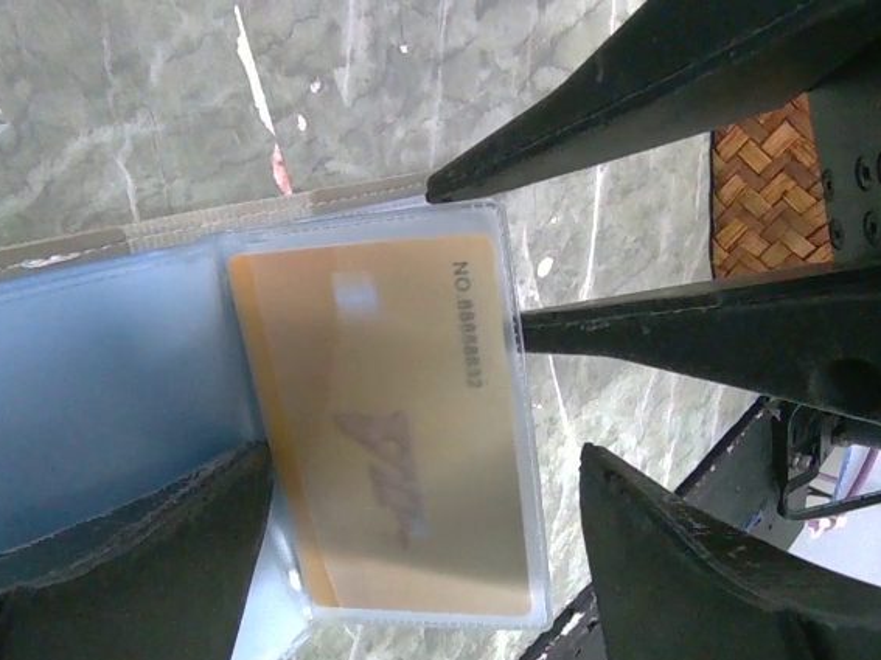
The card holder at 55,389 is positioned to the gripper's left.
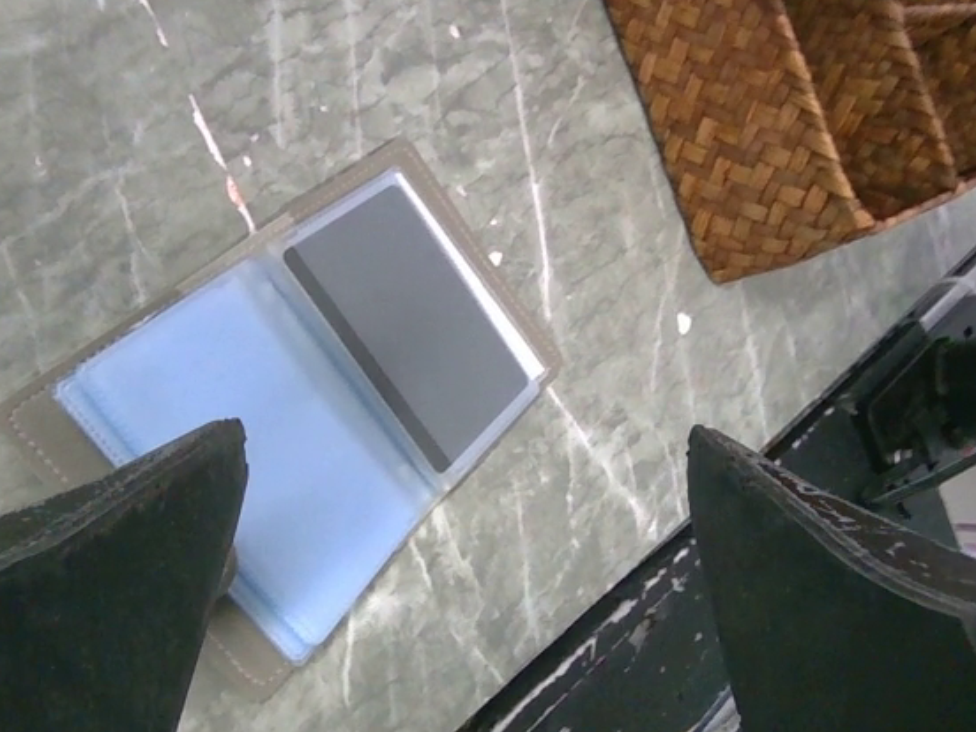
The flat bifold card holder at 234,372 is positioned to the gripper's left.
